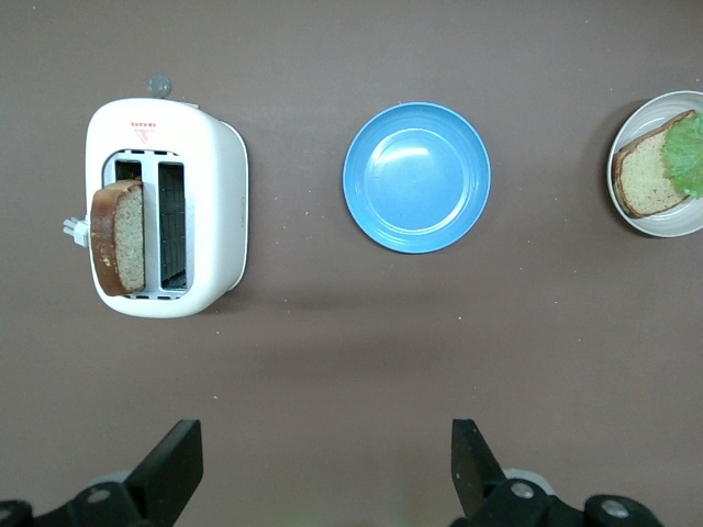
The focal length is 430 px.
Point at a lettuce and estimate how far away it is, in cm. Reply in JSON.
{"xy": [684, 137], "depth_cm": 56.9}
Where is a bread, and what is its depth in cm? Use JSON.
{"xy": [118, 203], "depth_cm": 37.1}
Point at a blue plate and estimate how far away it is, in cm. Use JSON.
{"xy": [415, 181], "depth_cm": 58.8}
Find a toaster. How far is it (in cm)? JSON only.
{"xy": [187, 156], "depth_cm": 41.6}
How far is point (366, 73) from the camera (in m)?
0.57
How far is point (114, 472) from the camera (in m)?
0.64
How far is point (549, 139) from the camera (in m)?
0.60
